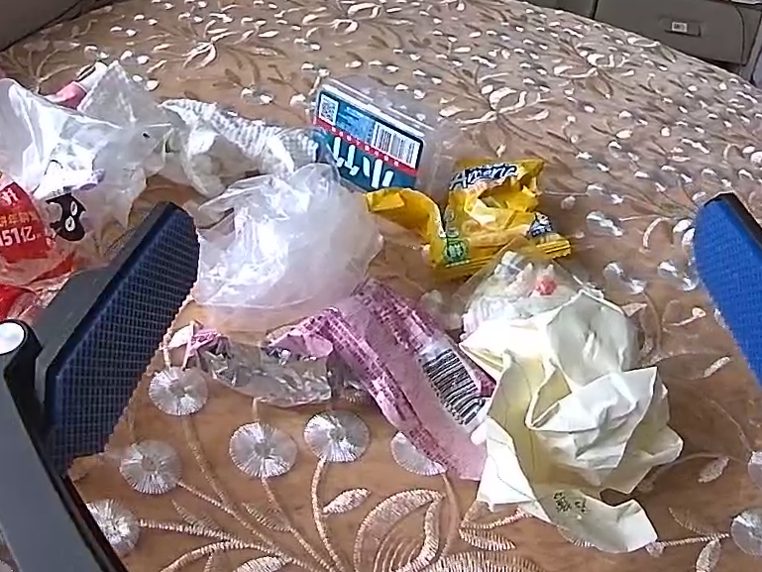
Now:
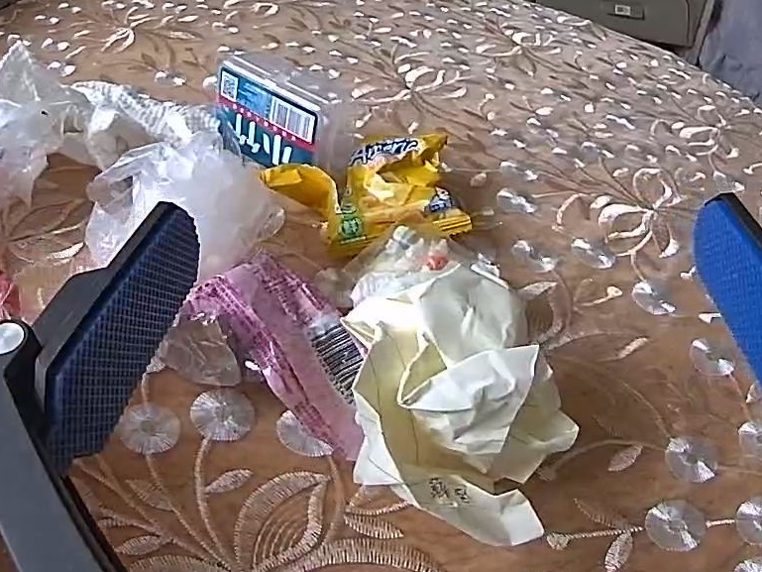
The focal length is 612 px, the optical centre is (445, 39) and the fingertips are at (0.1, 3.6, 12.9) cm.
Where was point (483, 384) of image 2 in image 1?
[606, 404]
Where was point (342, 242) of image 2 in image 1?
[447, 265]
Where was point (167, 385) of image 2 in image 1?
[277, 407]
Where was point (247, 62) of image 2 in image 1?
[344, 85]
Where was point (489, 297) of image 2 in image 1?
[607, 323]
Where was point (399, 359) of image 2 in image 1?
[527, 384]
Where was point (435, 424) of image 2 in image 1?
[559, 443]
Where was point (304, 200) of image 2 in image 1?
[404, 223]
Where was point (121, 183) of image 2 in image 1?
[224, 212]
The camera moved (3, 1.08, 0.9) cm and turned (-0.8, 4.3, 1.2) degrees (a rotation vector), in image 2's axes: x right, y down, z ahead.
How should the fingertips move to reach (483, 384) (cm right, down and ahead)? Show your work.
Same point in image 1: (606, 404)
Lens distortion: too large to triangulate
Depth by eye ≈ 15.8 cm
Right of the camera ≈ 1.1 cm
Down from the camera ≈ 10.1 cm
Offset = (right, down, depth) - fingertips = (1.1, 10.1, 15.8) - (0.1, 3.6, 12.9) = (1.0, 6.5, 2.9) cm
Is that point where the fingertips would close? no
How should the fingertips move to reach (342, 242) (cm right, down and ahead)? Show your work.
Same point in image 1: (447, 265)
Lens distortion: too large to triangulate
Depth by eye ≈ 27.6 cm
Right of the camera ≈ -4.9 cm
Down from the camera ≈ 9.6 cm
Offset = (right, down, depth) - fingertips = (-4.9, 9.6, 27.6) - (0.1, 3.6, 12.9) = (-5.0, 6.0, 14.7) cm
Is that point where the fingertips would close? no
